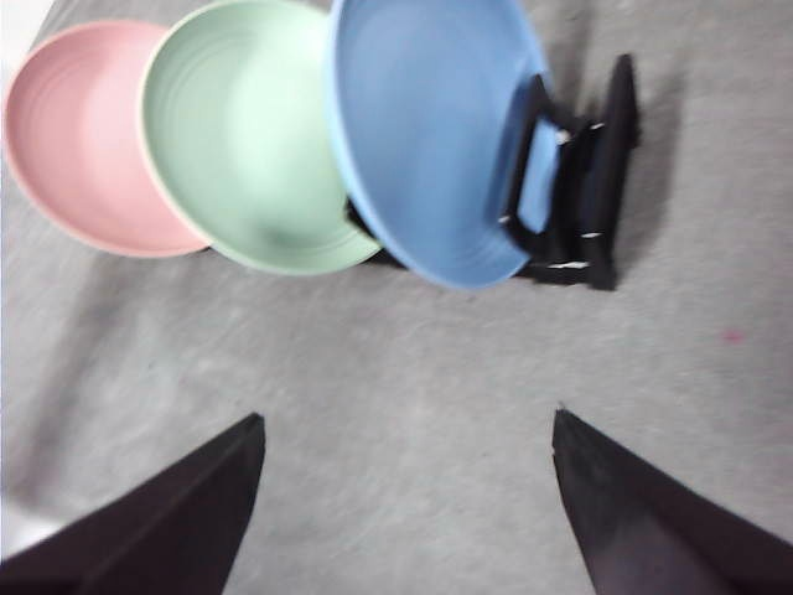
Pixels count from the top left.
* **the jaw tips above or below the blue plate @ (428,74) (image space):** below
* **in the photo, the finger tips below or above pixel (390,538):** above
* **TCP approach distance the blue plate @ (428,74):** 0.252 metres
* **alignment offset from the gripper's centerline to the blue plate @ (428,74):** right 0.012 metres and up 0.074 metres
